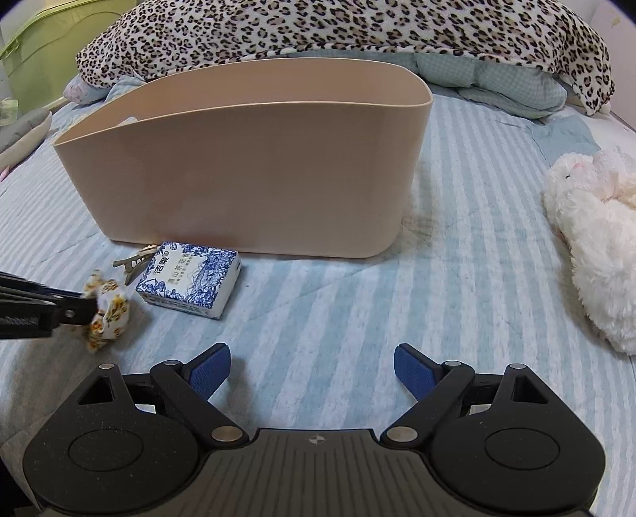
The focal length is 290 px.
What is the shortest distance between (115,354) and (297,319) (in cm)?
13.1

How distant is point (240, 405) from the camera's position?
149 mm

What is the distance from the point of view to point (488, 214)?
25.1 centimetres

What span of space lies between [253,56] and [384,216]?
0.649 meters

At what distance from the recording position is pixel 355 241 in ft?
0.641

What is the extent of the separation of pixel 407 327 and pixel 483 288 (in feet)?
0.239

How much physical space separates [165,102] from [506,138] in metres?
0.523

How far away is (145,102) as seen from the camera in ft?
0.863

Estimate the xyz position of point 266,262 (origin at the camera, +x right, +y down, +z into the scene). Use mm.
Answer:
(-36, -12, 214)

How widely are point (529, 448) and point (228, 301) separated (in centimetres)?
18.4

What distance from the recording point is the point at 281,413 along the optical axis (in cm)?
14.8

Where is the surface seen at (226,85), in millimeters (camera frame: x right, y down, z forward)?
(-105, -226, 283)

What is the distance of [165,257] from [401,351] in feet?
0.544

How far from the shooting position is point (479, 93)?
530 millimetres

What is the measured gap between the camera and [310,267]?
21.1 centimetres

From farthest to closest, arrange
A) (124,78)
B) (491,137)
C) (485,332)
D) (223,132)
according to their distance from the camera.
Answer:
(124,78), (491,137), (485,332), (223,132)

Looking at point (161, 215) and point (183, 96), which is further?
point (183, 96)

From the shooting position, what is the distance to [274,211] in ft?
0.587

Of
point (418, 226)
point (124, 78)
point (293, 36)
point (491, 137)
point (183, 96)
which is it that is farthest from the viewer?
point (124, 78)

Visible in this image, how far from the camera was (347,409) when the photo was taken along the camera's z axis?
14.9 cm

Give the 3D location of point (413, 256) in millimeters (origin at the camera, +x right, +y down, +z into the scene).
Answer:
(74, -17, 219)

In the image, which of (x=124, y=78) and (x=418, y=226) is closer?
(x=418, y=226)

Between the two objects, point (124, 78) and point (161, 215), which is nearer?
point (161, 215)
